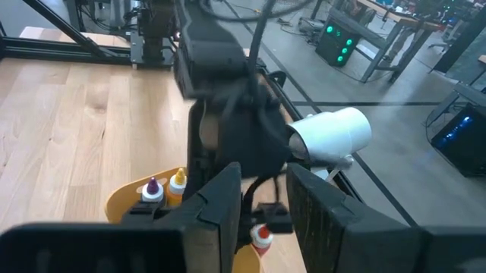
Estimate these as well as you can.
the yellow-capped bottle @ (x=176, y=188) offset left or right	left: 0.103 metres
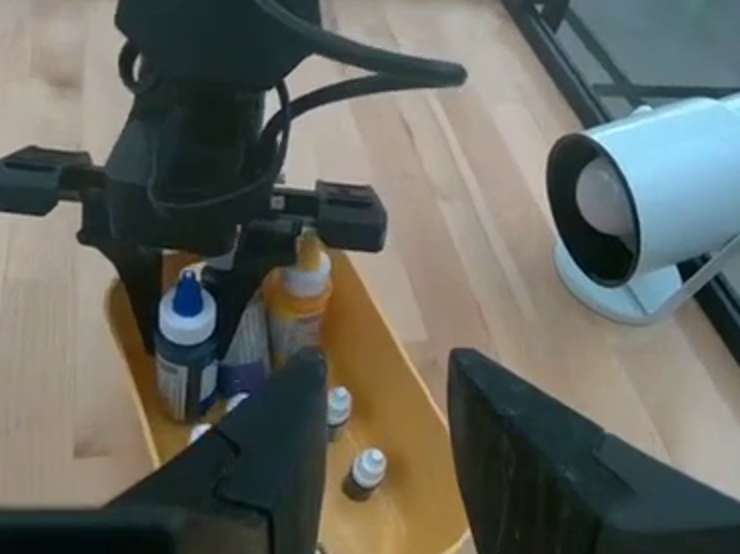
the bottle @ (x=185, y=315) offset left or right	left: 0.083 metres
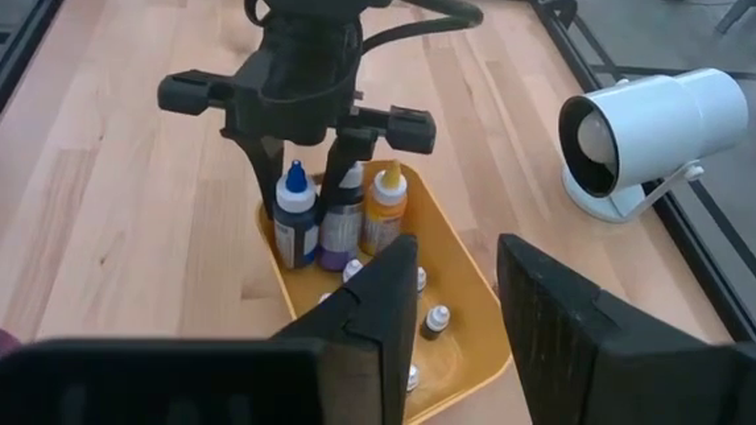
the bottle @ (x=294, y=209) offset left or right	left: 0.102 metres
